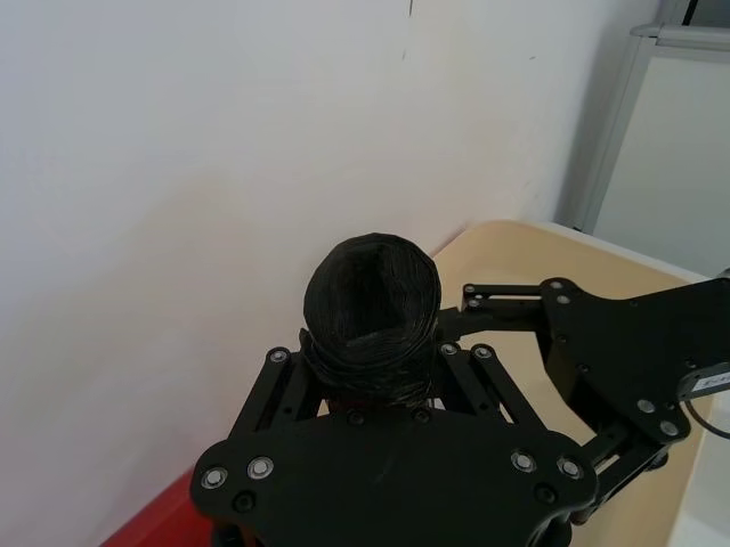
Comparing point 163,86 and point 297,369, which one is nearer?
point 297,369

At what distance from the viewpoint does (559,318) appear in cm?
19.1

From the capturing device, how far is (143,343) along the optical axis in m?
0.24

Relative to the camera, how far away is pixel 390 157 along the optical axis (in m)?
0.35

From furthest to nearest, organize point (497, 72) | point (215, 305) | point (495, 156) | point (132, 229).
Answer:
point (495, 156)
point (497, 72)
point (215, 305)
point (132, 229)

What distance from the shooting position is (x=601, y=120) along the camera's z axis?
2.162ft

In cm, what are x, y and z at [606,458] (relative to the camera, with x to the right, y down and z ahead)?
(8.4, 6.3, 15.4)

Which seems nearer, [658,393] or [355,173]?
[658,393]

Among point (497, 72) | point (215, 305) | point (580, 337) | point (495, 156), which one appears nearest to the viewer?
point (580, 337)

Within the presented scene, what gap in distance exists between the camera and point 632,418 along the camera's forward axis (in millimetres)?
154

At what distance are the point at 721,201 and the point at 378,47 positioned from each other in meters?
0.57

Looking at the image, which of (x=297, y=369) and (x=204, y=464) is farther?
(x=297, y=369)

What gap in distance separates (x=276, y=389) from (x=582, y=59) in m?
0.61

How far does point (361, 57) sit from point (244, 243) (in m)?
0.14

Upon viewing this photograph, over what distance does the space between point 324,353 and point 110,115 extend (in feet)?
0.45

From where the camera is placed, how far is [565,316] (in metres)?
0.19

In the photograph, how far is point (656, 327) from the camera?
182 mm

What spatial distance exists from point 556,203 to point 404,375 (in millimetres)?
677

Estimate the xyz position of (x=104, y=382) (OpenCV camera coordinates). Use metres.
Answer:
(-0.134, 0.055, 0.229)

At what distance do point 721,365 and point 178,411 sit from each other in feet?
0.91

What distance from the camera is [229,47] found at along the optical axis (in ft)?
0.70

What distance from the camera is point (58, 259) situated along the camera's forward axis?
19.1cm

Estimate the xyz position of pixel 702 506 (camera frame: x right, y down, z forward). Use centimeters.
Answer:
(26.8, 18.4, 35.3)
